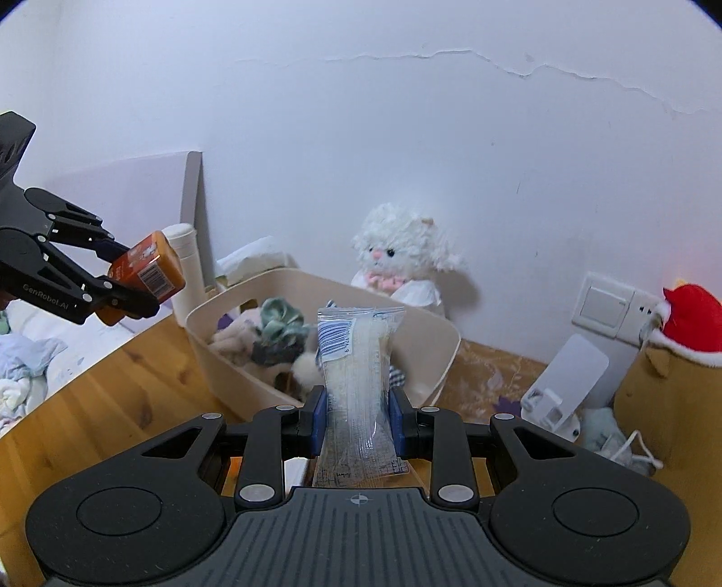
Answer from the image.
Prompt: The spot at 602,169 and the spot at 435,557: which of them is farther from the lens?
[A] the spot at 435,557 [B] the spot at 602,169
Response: [B]

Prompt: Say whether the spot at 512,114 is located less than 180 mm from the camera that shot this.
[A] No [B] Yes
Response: [A]

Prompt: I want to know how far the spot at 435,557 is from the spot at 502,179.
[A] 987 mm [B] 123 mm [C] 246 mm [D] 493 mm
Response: [D]

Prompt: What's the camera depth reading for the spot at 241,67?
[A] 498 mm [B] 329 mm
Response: [A]

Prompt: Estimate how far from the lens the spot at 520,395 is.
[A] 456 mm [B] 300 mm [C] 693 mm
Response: [A]

